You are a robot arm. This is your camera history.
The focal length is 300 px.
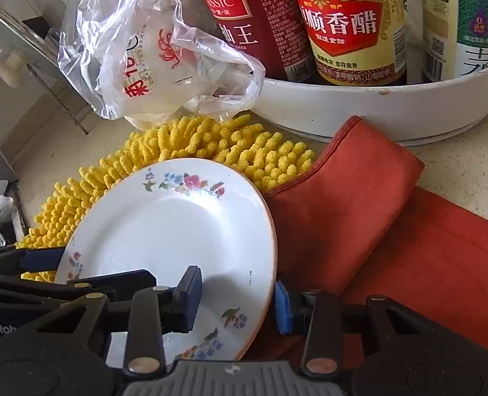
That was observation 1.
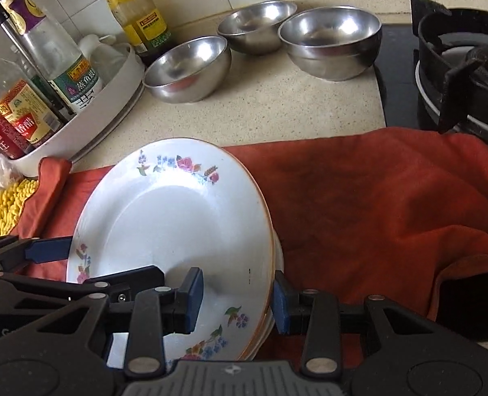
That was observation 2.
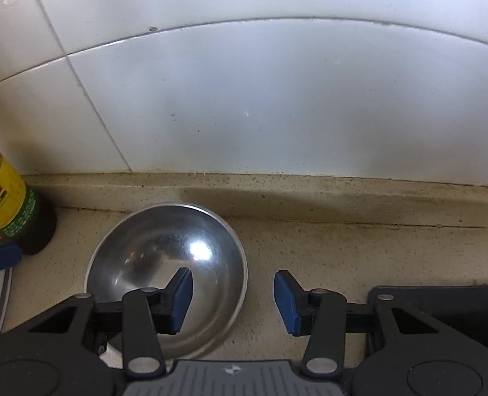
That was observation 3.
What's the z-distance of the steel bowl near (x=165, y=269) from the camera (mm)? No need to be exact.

219 mm

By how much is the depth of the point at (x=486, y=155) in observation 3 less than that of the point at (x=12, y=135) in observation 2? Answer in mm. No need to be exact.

176 mm

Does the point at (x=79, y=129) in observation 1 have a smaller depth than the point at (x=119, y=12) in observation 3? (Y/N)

N

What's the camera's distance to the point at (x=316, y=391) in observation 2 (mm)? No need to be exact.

48 mm

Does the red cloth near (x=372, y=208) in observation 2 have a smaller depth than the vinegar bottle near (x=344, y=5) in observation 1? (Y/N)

N

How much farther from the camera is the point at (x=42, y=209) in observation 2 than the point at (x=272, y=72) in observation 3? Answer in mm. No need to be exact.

162 mm

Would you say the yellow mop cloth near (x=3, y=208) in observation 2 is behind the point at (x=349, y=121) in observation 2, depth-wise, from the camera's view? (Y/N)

Y

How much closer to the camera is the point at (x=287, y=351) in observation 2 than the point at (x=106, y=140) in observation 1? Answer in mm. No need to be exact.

184 mm

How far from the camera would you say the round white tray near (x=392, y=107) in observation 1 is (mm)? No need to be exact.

157 mm

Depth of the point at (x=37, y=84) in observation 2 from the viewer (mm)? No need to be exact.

336 mm

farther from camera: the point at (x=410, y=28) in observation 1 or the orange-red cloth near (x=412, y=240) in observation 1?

the point at (x=410, y=28) in observation 1

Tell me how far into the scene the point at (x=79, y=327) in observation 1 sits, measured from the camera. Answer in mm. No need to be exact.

64 mm

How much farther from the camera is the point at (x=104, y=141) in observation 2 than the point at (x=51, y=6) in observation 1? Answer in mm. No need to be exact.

133 mm

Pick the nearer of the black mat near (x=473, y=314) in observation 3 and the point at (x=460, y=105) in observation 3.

the point at (x=460, y=105) in observation 3

